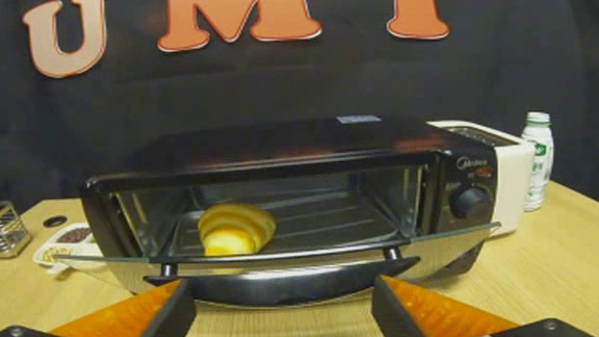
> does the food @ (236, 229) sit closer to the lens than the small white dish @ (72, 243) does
Yep.
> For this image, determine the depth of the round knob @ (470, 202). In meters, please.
Somewhere near 0.269 meters.
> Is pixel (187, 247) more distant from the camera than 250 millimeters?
Yep.
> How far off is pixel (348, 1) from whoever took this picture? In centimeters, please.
About 67.6 centimeters from the camera.
